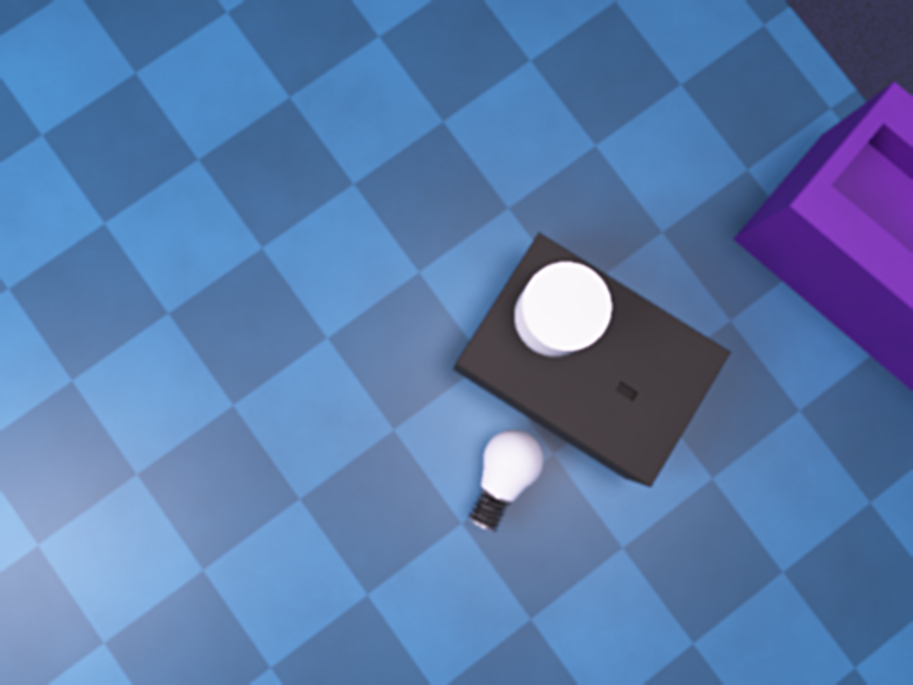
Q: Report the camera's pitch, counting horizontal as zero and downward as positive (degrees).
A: Roughly 84 degrees
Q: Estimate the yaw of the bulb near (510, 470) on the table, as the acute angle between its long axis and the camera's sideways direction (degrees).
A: Roughly 63 degrees
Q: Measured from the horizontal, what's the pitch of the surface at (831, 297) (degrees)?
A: Roughly 90 degrees
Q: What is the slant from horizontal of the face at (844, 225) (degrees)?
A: Roughly 0 degrees
